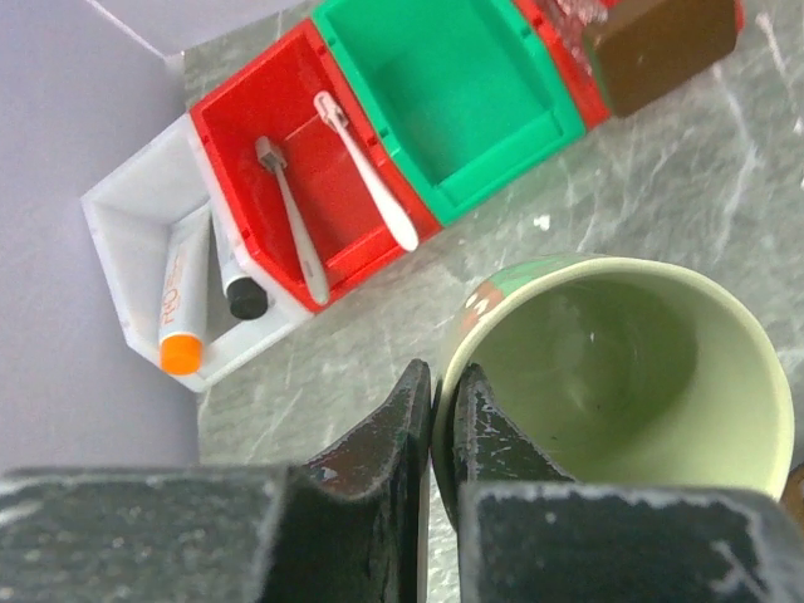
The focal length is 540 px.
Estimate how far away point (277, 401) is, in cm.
44.3
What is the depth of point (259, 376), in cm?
45.3
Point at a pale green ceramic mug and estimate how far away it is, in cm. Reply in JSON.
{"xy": [618, 346], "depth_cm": 19.5}
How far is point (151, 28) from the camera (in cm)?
52.7
